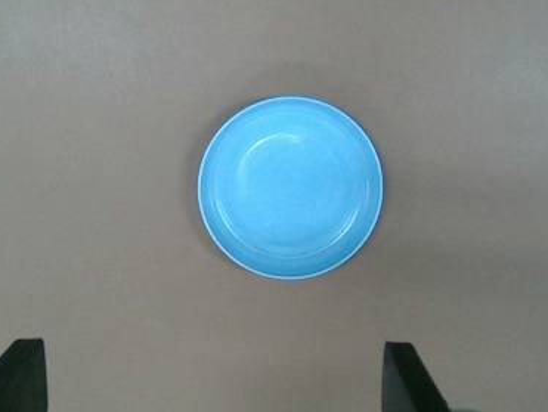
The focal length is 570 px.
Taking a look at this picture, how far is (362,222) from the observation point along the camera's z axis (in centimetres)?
63.7

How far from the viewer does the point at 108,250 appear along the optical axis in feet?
2.134

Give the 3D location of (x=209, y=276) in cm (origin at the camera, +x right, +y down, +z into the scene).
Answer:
(-7.5, 8.0, 66.1)

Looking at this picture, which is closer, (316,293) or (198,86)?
(198,86)

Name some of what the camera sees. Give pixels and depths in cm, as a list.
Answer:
- blue plate (288, 188): 64.0 cm

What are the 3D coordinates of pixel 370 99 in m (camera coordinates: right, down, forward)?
(0.106, -0.118, 0.630)

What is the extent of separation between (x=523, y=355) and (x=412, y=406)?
2.111ft

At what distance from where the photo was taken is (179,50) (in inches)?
24.03

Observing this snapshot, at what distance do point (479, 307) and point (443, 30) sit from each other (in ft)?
1.050

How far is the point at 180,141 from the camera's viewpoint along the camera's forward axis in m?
0.630

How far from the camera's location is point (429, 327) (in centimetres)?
68.5

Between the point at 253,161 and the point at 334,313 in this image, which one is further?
the point at 334,313

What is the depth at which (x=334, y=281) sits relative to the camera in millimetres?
669

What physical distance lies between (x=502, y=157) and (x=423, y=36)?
0.536 ft

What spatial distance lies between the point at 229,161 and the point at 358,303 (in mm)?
221

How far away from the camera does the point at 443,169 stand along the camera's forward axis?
64.9 centimetres

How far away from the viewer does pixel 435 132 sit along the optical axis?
25.22 inches
